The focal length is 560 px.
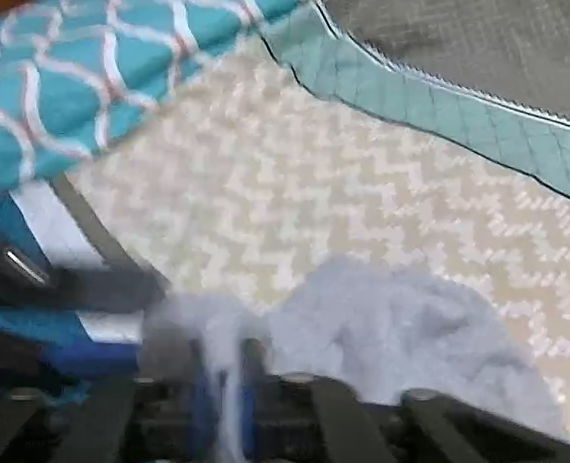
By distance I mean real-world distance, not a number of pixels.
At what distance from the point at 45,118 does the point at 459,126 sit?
1.263 ft

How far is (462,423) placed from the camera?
0.083 metres

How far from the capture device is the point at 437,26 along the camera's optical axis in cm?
52.6

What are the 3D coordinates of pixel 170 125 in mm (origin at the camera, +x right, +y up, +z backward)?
(-115, 107, -556)

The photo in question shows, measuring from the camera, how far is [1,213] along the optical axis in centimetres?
51.4

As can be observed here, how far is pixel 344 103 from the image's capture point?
0.531 meters

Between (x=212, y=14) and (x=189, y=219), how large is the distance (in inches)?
10.81

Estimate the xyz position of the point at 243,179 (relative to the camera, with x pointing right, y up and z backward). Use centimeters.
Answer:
(-3.5, 4.4, -47.9)

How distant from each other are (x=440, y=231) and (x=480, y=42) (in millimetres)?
242

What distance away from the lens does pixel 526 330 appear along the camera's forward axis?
0.296 m

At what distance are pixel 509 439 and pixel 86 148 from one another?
1.756ft

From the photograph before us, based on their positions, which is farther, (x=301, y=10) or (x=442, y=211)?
(x=301, y=10)

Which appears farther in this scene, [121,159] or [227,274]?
[121,159]

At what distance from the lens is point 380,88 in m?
0.525

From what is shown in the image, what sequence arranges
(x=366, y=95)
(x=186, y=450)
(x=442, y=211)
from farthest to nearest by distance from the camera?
(x=366, y=95) → (x=442, y=211) → (x=186, y=450)

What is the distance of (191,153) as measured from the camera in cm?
52.5

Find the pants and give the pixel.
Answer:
[383,332]

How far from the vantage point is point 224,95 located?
1.880 ft
